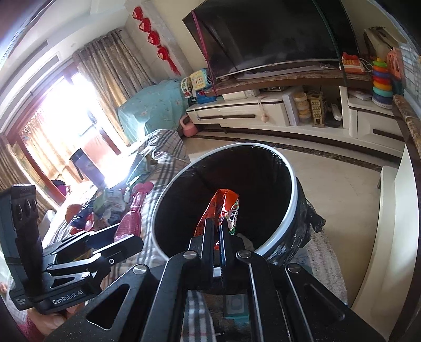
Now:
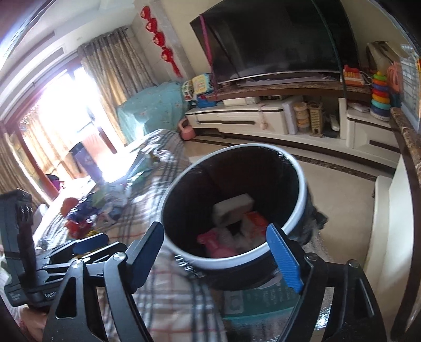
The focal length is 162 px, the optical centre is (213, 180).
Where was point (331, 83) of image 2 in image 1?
[331, 72]
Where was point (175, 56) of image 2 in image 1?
[171, 53]
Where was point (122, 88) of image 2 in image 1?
[121, 89]
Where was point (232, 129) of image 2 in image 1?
[234, 123]
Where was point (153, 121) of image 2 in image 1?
[154, 120]
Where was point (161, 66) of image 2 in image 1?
[158, 65]
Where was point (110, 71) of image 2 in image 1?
[107, 73]
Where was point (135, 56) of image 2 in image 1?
[132, 57]
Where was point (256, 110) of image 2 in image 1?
[256, 103]
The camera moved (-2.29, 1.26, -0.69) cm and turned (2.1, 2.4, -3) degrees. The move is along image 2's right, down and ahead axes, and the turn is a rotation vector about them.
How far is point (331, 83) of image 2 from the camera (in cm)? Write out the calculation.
Same point in image 1: (331, 72)
Lens distortion: too large to triangulate
Depth: about 58.7 cm
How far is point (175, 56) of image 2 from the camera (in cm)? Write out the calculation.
Same point in image 1: (171, 53)
Lens distortion: too large to triangulate
Depth: about 146.8 cm
